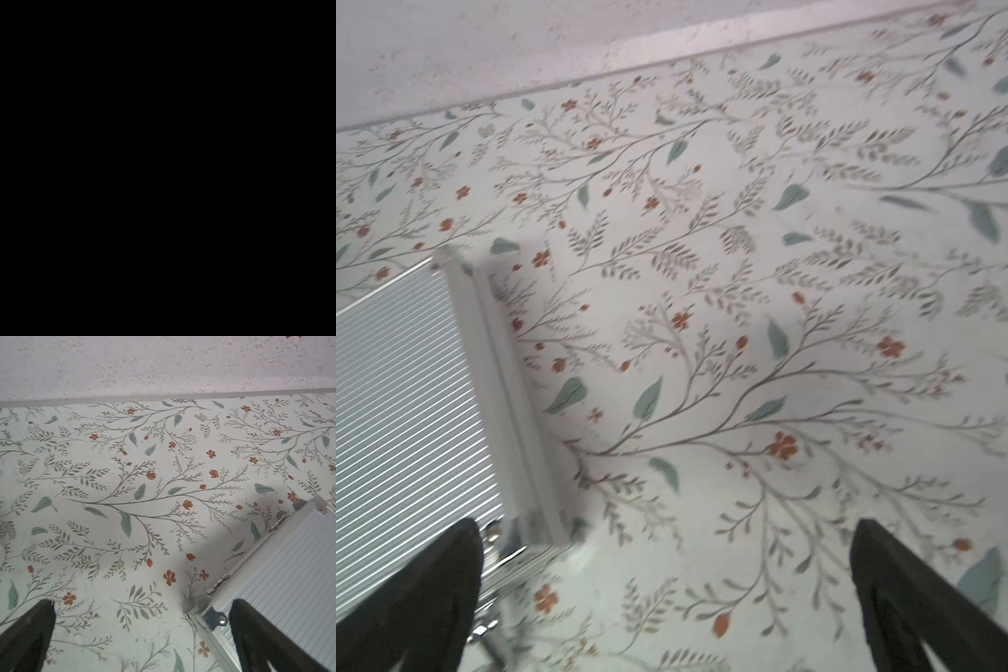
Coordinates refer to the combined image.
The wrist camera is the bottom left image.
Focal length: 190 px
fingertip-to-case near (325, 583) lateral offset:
17.1 centimetres to the right
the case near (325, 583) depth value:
17.9 centimetres
